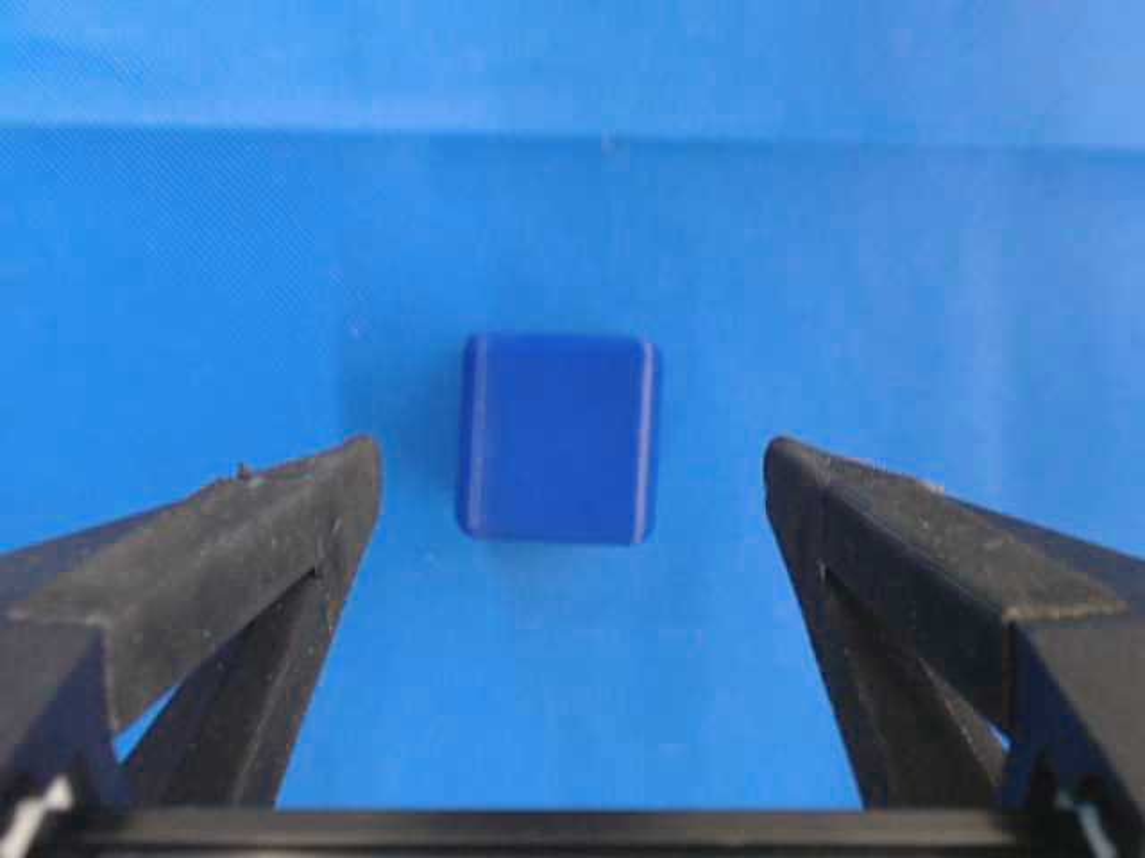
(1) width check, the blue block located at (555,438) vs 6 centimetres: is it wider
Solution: no
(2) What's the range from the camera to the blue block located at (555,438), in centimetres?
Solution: Maybe 22.1 centimetres.
